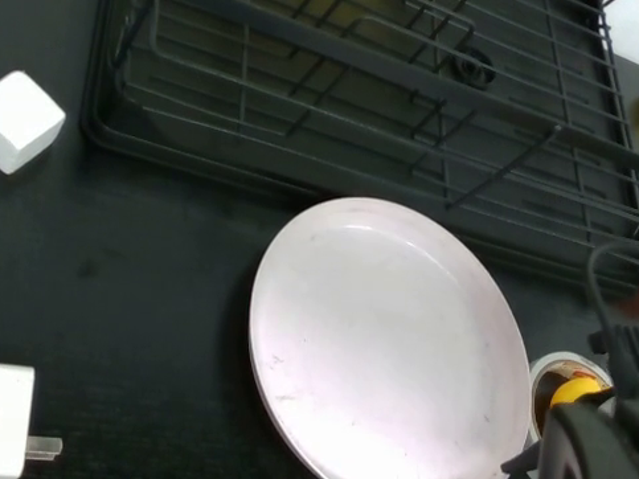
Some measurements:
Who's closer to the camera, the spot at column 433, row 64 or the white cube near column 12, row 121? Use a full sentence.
For the spot at column 433, row 64 versus the white cube near column 12, row 121, closer to the camera is the white cube near column 12, row 121.

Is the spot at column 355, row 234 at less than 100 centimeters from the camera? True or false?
True.

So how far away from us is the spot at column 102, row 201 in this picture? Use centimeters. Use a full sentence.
The spot at column 102, row 201 is at a depth of 45 centimeters.

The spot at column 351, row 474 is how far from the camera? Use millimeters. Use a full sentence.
From where the picture was taken, the spot at column 351, row 474 is about 434 millimeters away.

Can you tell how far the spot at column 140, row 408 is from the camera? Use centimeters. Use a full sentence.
The estimated depth of the spot at column 140, row 408 from the camera is 40 centimeters.

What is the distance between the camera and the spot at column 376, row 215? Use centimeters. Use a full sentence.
From where the picture was taken, the spot at column 376, row 215 is about 52 centimeters away.

